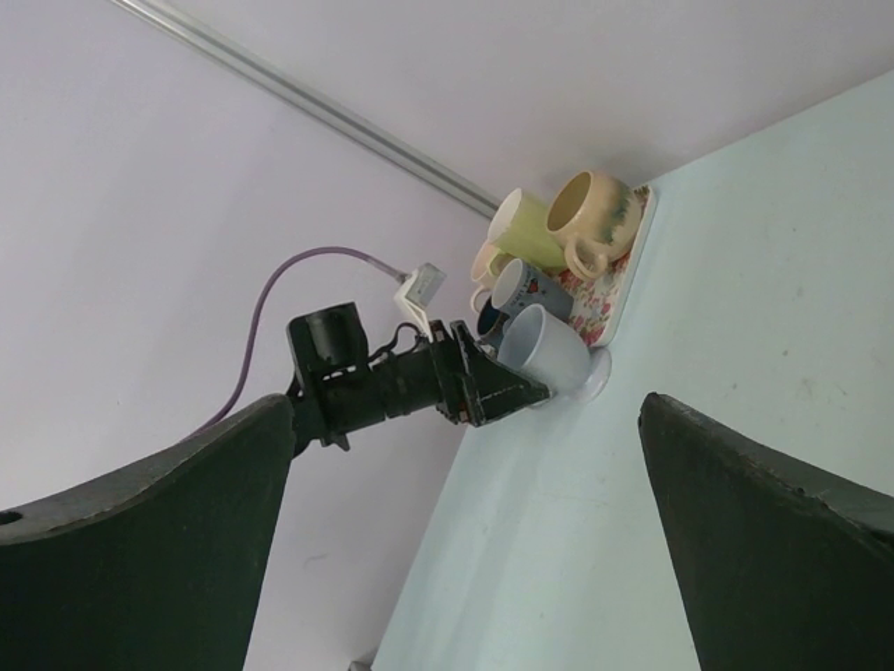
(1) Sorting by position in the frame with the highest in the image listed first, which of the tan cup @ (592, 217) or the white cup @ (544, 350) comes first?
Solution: The tan cup
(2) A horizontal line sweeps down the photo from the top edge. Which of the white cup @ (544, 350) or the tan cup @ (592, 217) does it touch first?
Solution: The tan cup
